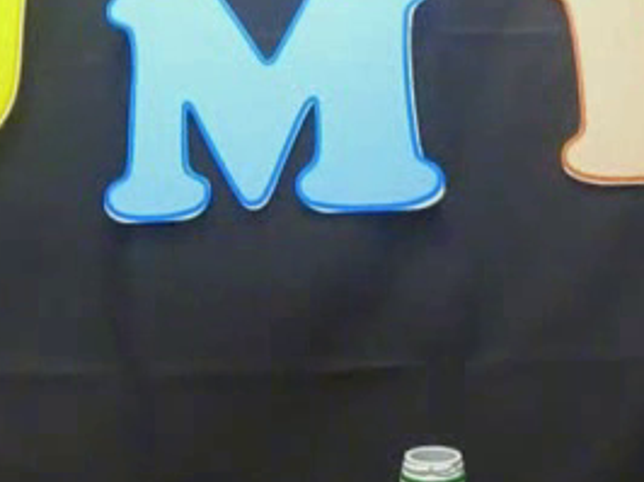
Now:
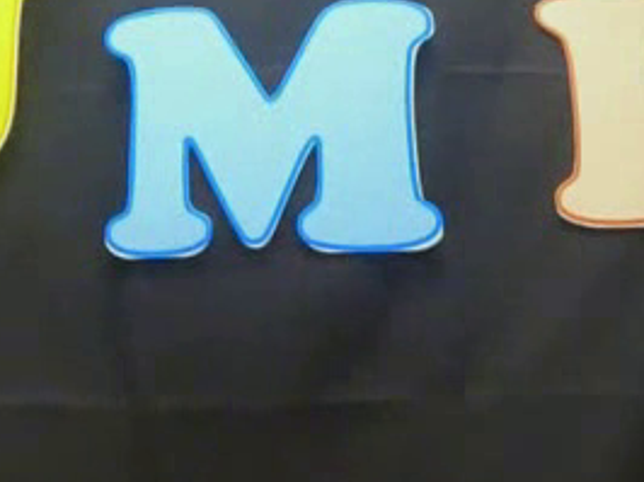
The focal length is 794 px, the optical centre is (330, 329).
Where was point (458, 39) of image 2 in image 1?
[457, 2]
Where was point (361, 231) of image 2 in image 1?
[361, 190]
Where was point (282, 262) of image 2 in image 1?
[281, 224]
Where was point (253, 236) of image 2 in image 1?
[251, 197]
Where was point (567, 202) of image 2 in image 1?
[574, 160]
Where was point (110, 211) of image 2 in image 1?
[110, 177]
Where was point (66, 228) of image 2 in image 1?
[68, 196]
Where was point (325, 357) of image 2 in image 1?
[326, 320]
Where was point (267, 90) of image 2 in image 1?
[265, 55]
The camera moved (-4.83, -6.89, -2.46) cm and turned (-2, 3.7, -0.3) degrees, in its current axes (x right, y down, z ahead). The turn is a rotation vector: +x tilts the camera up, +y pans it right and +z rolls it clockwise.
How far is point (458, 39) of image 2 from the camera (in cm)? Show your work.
Match in image 1: (457, 2)
Lens distortion: too large to triangulate
Estimated depth ≈ 75.1 cm
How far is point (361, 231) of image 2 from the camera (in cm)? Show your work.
Match in image 1: (361, 190)
Lens distortion: too large to triangulate
Estimated depth ≈ 77.8 cm
